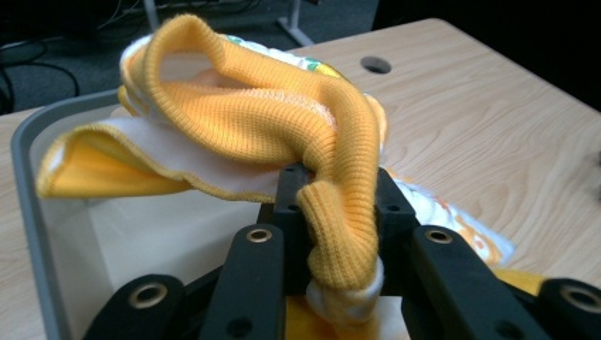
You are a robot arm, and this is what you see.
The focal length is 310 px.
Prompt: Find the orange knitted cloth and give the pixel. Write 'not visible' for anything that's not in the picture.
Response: (284, 128)

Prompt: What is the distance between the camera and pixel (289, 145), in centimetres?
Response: Roughly 10.2 centimetres from the viewpoint.

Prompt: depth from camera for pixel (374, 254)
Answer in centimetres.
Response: It's about 7.4 centimetres away.

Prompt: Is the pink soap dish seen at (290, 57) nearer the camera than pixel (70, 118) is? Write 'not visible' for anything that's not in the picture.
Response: not visible

